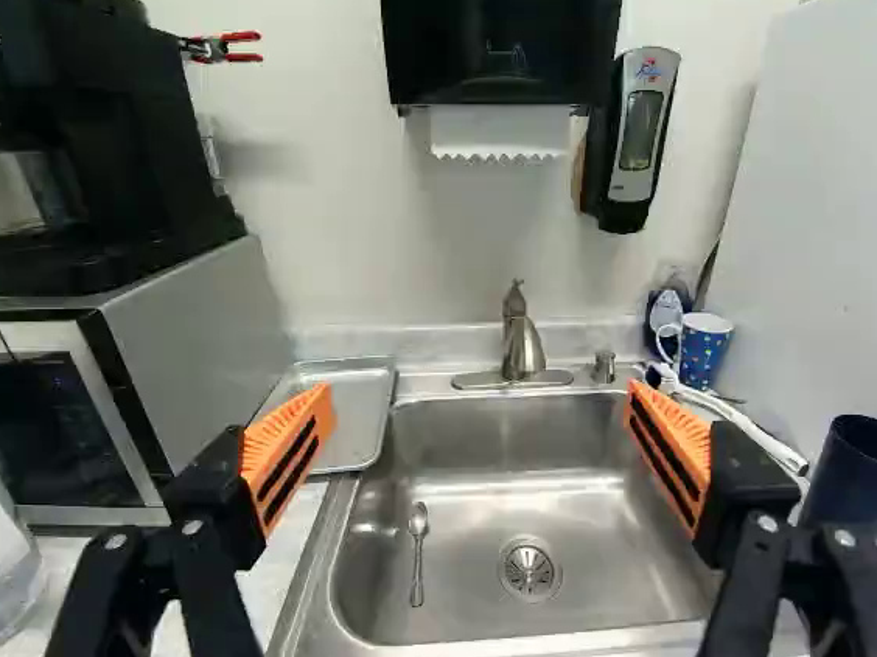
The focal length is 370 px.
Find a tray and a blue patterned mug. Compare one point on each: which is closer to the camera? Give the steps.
Tray: at (363, 382), depth ≈ 78.4 cm
Blue patterned mug: at (705, 333), depth ≈ 69.3 cm
Comparison: 69.3 < 78.4
Closer: blue patterned mug
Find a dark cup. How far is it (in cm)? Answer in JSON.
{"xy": [871, 465], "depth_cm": 37.2}
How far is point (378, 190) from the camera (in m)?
0.727
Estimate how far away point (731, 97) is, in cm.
68.8
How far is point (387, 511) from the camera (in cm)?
65.7
